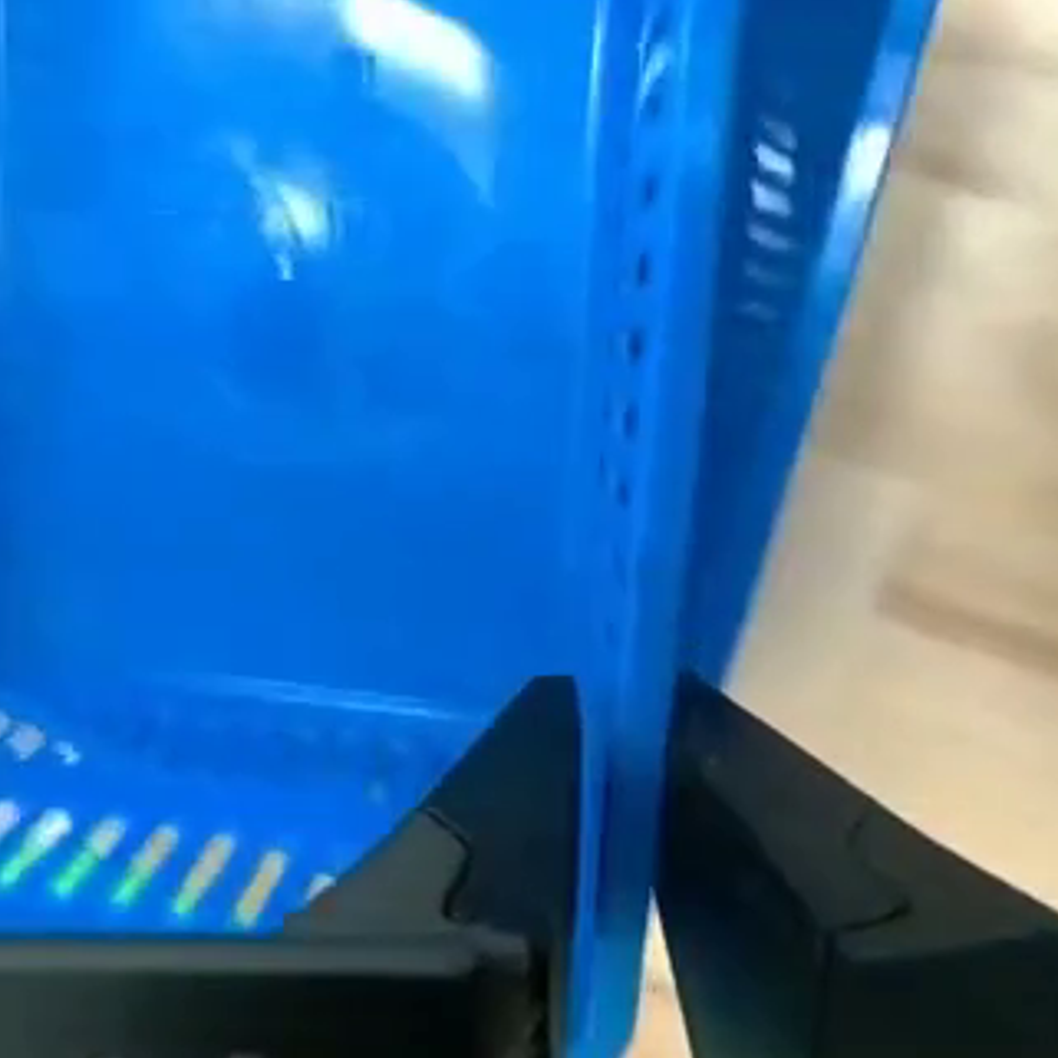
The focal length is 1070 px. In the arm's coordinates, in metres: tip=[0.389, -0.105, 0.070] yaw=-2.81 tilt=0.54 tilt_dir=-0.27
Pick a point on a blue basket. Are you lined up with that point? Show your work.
Blue basket: pixel (110, 278)
Going straight down, the gripper lands at: (768, 622)
Error right in the picture ≈ -0.094 m
Error up in the picture ≈ 0.055 m
Picture right, in the arm's axes = (cos(yaw), sin(yaw)) = (cos(-2.81), sin(-2.81)) = (-0.946, -0.326)
Picture up, in the arm's axes = (-sin(yaw), cos(yaw)) = (0.326, -0.946)
Move = error right × picture right + error up × picture up = -0.094 × (-0.946, -0.326) + 0.055 × (0.326, -0.946) = (0.107, -0.021) m
Target = tip + move = (0.389, -0.105) + (0.107, -0.021) = (0.496, -0.126) m
Distance to move = √(0.107² + (-0.021)²) = 0.109 m
Lined up (within 0.02 m)? 0.109 ≥ 0.02, so no
